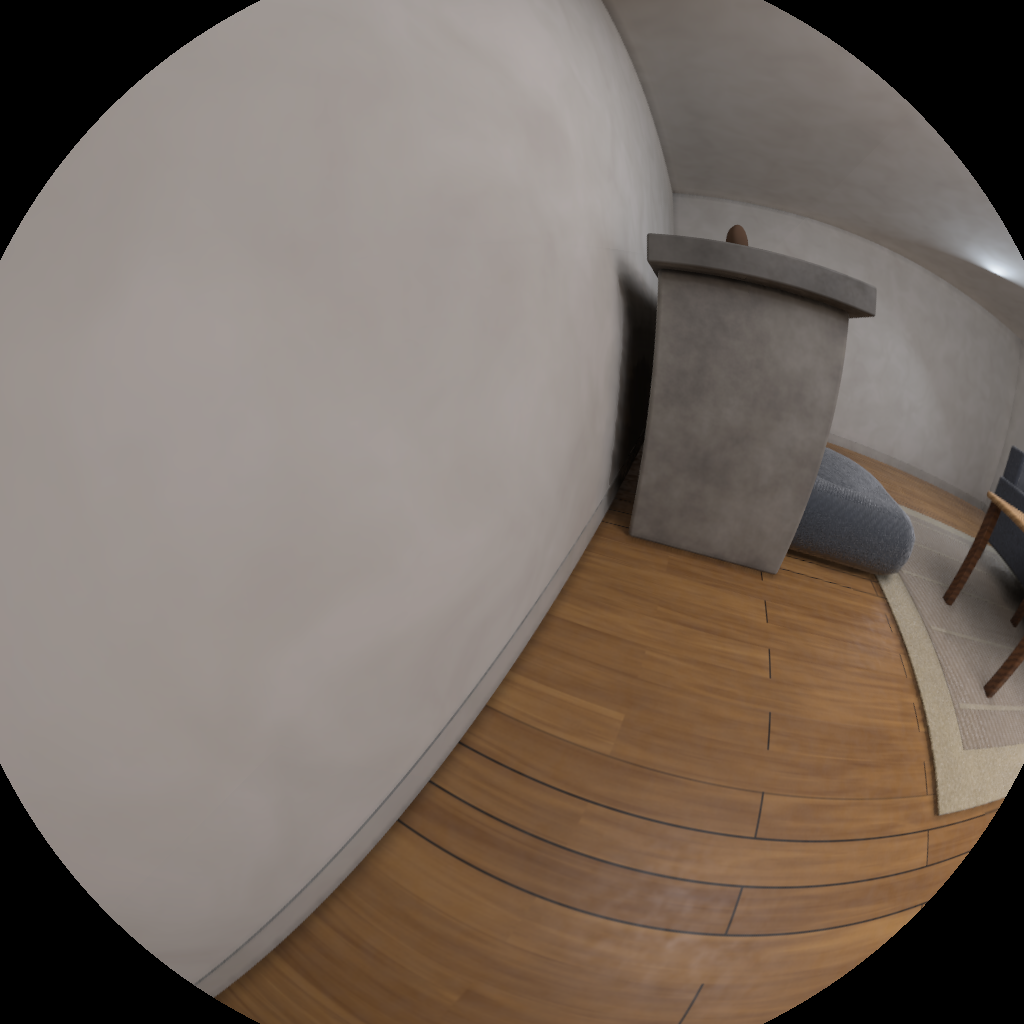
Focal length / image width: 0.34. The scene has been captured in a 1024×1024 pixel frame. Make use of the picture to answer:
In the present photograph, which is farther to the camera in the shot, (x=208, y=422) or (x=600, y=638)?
(x=600, y=638)

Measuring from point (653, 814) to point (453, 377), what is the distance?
95.2 centimetres

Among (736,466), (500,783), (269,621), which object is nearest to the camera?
(269,621)

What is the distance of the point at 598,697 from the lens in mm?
822

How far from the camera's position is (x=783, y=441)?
3.144 feet

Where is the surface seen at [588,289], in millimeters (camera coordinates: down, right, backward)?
(-599, 206, -776)

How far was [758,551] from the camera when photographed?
1.18 m

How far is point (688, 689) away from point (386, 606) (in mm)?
870

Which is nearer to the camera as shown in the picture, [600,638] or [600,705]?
[600,705]

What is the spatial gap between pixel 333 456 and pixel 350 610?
177 millimetres

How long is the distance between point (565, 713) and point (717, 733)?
0.43 metres

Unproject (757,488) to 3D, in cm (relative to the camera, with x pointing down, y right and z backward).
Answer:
(-9.0, 94.2, -108.5)

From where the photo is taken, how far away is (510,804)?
0.57 m

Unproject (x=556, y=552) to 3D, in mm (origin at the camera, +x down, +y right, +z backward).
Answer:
(124, 136, -1043)

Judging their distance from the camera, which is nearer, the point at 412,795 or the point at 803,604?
the point at 412,795

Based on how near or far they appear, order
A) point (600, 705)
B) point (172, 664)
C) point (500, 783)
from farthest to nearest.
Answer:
point (600, 705) → point (500, 783) → point (172, 664)

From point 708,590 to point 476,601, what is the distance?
983 millimetres

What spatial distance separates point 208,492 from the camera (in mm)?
188

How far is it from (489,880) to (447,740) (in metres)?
0.35

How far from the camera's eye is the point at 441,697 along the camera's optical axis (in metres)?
0.60

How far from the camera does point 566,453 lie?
902mm

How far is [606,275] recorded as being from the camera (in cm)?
89.0

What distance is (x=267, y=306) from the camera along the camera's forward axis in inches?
7.33
